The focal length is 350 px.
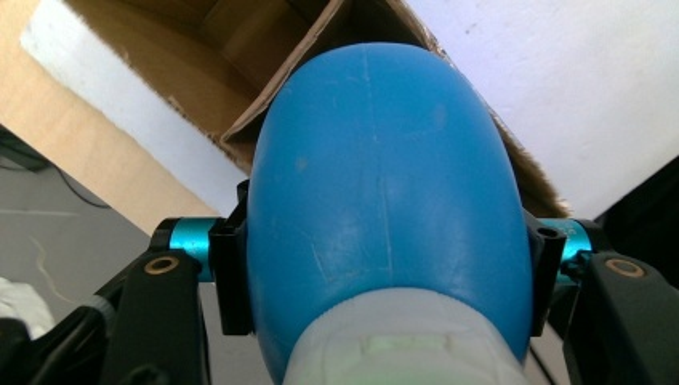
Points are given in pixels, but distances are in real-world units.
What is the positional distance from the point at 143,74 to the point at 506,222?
0.511ft

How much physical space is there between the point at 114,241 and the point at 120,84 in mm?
1090

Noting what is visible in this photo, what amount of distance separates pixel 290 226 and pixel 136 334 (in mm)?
32

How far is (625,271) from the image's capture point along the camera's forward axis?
2.82 inches

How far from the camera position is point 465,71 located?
0.987 ft

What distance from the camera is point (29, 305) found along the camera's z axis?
51.06 inches

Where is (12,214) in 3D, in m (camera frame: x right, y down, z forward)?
(-1.123, 0.073, 1.183)

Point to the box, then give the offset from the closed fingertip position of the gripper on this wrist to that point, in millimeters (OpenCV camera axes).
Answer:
[265, 48], offset (-74, -131, 185)

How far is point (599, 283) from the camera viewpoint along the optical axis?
68mm

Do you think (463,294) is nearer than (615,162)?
Yes

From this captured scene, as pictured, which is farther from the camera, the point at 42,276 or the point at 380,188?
the point at 42,276

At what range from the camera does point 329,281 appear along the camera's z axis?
0.07 meters

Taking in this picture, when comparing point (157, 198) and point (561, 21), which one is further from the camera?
point (157, 198)

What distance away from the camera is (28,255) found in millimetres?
1235

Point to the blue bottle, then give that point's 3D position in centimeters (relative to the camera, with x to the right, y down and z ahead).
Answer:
[383, 201], at (0.9, 0.2, 6.8)

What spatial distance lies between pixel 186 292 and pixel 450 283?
0.163 feet

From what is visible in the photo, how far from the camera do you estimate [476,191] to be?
0.234ft

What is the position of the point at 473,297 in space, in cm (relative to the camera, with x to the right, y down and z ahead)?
(2.5, 2.0, 6.5)

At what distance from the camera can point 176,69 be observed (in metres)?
0.19
